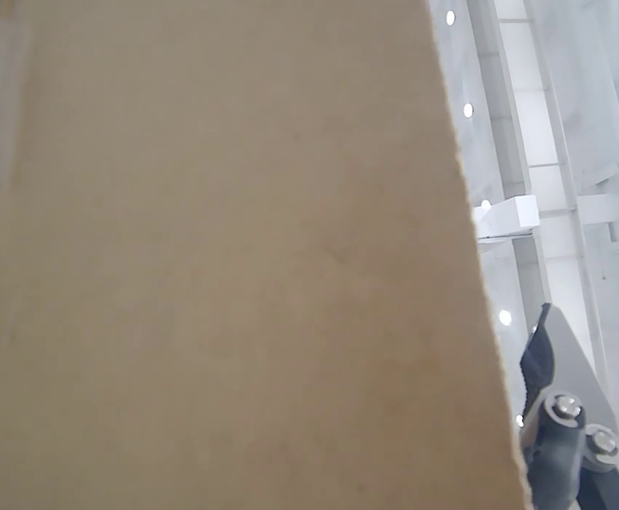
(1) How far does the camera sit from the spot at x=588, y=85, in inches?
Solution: 165.8 in from the camera.
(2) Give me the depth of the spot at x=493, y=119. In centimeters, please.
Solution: Somewhere near 518.4 cm.
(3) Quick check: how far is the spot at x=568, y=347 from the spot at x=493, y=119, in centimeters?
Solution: Estimated: 618.9 cm.
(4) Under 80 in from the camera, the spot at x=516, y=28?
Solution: no
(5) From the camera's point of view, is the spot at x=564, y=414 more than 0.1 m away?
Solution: no
